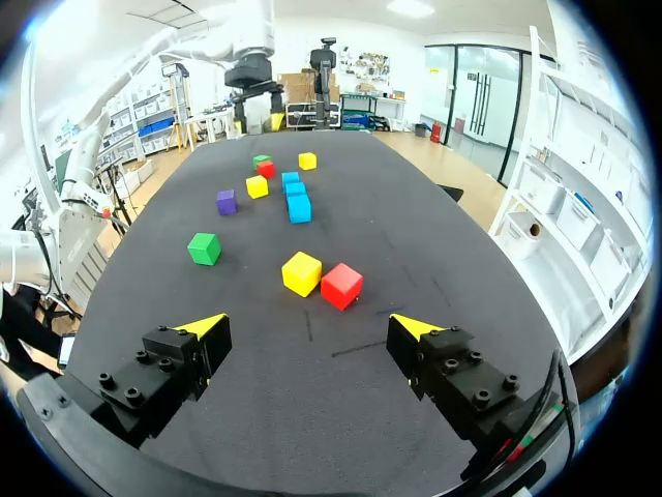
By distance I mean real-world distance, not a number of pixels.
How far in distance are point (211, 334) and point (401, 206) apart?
36.3 cm

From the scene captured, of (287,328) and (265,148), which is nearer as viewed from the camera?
(287,328)

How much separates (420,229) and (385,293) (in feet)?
0.481

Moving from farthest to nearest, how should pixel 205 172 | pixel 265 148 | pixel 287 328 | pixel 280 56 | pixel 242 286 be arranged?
pixel 280 56 → pixel 265 148 → pixel 205 172 → pixel 242 286 → pixel 287 328

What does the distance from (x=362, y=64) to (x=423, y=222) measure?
5089 mm

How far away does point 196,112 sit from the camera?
123.69 inches

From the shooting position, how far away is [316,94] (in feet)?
7.680

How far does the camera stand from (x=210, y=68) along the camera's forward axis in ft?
8.754

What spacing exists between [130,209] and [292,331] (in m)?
2.790

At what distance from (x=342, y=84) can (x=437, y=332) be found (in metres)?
5.101

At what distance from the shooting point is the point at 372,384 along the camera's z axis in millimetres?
155

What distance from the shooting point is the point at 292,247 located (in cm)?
28.6

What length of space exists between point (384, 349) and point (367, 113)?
15.852 ft

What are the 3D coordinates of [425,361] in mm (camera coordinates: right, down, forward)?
(40, 44, 63)

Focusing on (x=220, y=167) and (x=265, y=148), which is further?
(x=265, y=148)

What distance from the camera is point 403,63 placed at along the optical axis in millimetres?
3518

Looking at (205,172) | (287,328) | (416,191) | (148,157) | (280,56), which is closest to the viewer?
(287,328)

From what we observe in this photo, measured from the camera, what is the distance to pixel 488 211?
1895 millimetres

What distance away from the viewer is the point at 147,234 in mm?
306

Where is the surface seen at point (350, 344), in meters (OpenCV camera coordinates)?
(0.031, 0.096, 0.187)

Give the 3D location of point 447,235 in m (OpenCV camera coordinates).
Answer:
(0.211, -0.009, 0.309)

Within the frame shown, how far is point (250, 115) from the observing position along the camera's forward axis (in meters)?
3.582
